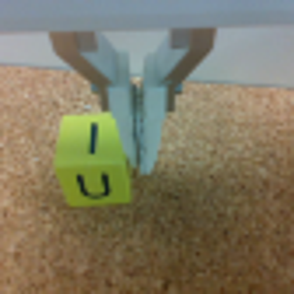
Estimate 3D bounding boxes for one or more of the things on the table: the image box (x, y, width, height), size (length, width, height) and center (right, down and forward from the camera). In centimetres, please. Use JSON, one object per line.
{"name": "yellow letter cube", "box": [52, 112, 78, 94], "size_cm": [3.4, 3.3, 3.8], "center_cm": [-2.6, 0.8, 19.3]}

